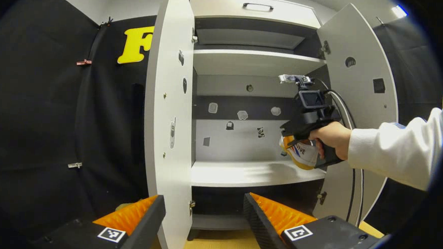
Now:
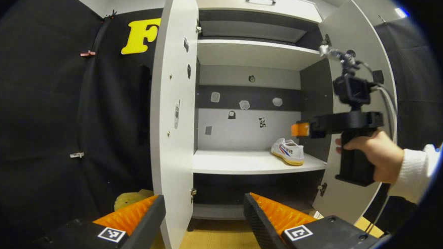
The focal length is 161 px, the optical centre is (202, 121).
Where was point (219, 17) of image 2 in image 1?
[216, 25]
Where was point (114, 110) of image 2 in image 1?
[111, 121]
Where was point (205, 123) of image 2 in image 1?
[202, 135]
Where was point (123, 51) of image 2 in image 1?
[119, 60]
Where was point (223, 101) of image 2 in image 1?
[221, 112]
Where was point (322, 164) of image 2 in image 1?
[321, 174]
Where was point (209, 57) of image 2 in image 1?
[206, 67]
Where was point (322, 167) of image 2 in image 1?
[321, 176]
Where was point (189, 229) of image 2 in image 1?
[189, 238]
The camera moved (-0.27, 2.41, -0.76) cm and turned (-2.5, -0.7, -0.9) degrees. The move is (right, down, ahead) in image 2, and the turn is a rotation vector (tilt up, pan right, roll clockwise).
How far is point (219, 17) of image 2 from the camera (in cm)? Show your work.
In image 1: (216, 25)
Lens distortion: too large to triangulate
Depth: about 52.5 cm
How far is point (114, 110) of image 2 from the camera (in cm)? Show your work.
In image 1: (111, 121)
Lens distortion: too large to triangulate
Depth: about 88.8 cm
